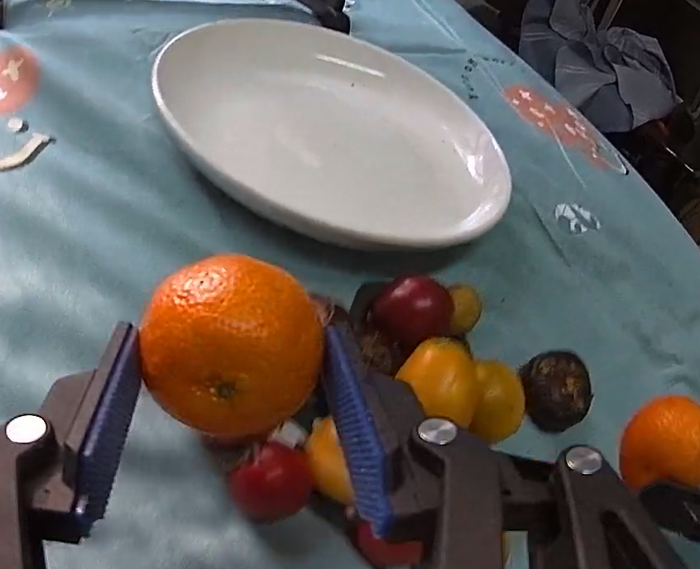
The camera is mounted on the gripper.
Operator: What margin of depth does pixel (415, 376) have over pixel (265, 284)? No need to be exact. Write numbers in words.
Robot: three inches
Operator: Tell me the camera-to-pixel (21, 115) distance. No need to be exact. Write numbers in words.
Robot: ten inches
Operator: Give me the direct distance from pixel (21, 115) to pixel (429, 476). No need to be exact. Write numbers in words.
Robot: twelve inches
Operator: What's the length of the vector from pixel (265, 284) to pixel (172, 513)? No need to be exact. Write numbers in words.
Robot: four inches
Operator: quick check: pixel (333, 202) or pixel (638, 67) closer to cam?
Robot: pixel (333, 202)
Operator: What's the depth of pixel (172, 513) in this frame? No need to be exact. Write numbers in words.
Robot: seven inches
